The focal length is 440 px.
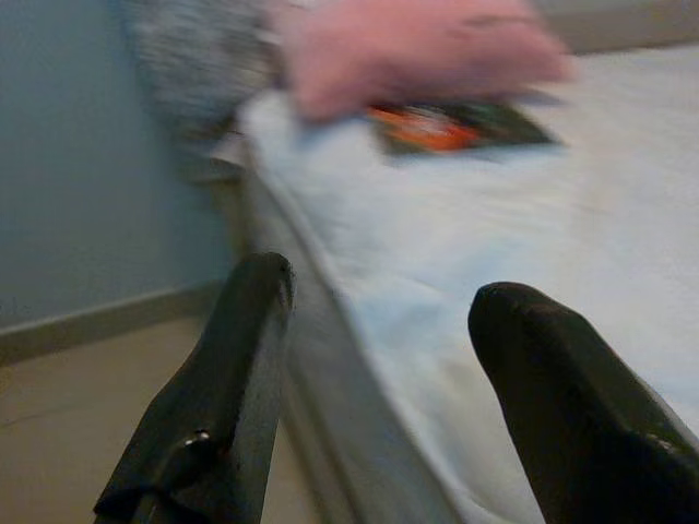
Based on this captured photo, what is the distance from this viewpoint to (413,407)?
0.267 metres

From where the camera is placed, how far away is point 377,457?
32.7 centimetres

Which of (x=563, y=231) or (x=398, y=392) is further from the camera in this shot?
(x=563, y=231)

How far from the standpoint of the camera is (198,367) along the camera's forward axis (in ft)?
0.214

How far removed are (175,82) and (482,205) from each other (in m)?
0.491

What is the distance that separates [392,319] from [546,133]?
0.337 metres

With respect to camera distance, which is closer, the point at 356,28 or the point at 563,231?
the point at 563,231

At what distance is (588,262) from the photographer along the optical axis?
31.7 cm

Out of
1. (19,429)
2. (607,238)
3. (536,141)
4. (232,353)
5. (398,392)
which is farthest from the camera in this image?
(19,429)

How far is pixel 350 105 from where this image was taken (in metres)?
0.541

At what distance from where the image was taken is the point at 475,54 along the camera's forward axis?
54.8 centimetres

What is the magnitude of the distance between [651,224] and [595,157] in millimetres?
132

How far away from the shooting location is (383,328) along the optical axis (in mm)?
305

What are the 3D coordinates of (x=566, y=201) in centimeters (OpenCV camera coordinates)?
(19.2, -5.2, 38.9)

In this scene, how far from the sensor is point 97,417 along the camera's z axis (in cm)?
88.4

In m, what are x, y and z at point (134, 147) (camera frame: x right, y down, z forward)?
(-0.414, -0.220, 0.863)

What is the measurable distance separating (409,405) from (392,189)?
21.8cm
